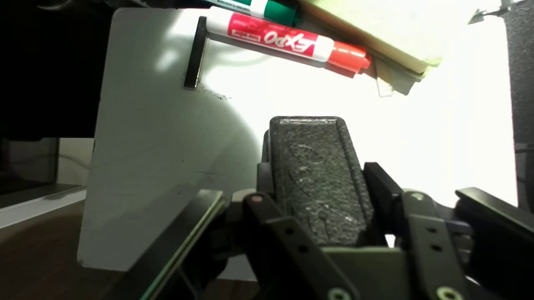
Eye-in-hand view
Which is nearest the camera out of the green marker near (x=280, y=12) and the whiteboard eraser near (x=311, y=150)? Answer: the whiteboard eraser
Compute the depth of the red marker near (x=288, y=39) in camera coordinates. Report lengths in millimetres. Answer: 216 millimetres
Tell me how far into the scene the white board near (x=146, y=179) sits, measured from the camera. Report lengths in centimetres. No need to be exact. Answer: 23 centimetres
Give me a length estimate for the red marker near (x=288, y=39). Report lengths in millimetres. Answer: 120 millimetres
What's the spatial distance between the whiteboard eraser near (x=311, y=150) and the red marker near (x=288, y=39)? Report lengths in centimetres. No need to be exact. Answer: 9 centimetres
